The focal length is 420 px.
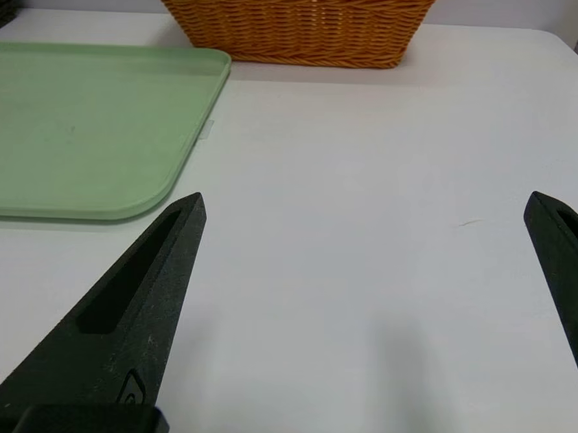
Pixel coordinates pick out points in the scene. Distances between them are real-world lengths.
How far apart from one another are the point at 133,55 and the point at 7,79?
0.119 meters

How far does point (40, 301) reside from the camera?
23.1cm

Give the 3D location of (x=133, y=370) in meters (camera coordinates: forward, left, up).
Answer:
(0.076, 0.027, -0.027)

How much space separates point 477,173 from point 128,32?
1.489 ft

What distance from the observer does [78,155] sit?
1.087 ft

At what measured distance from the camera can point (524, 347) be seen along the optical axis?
19.3 centimetres

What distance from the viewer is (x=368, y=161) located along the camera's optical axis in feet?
1.042

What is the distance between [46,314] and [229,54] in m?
0.334

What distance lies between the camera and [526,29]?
1.788 ft

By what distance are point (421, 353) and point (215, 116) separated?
27.0 centimetres

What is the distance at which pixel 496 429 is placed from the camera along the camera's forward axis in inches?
6.52

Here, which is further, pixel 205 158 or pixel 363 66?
pixel 363 66

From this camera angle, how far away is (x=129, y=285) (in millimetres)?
89

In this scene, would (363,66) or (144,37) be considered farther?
(144,37)

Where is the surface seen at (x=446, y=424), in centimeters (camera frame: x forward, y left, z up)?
(16.9, -6.6, -8.8)

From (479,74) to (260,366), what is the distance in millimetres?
396

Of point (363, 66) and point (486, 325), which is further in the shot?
point (363, 66)

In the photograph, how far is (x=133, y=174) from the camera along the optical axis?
31.3cm

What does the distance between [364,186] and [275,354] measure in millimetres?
142

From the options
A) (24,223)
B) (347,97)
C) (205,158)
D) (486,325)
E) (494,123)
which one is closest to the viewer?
(486,325)

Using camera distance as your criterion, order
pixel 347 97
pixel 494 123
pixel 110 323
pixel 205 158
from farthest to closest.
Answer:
pixel 347 97, pixel 494 123, pixel 205 158, pixel 110 323

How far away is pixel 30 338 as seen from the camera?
21.4 centimetres

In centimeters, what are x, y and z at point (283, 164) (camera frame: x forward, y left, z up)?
(31.7, 0.3, 3.9)
